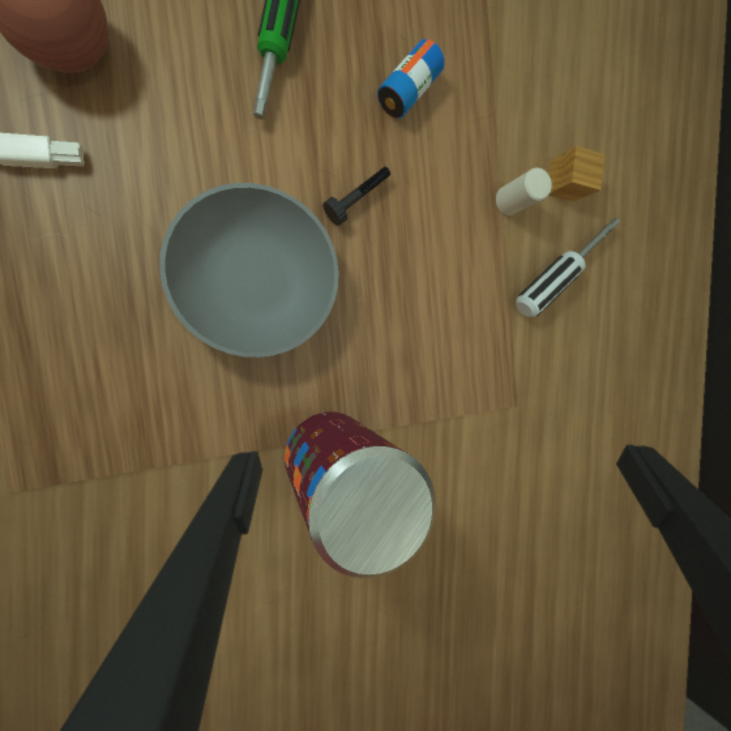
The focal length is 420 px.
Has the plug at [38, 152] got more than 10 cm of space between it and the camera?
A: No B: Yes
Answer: B
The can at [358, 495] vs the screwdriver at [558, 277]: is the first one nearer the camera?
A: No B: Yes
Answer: B
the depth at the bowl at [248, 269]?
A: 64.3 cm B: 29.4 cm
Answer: B
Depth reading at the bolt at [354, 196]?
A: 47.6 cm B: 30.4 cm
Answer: B
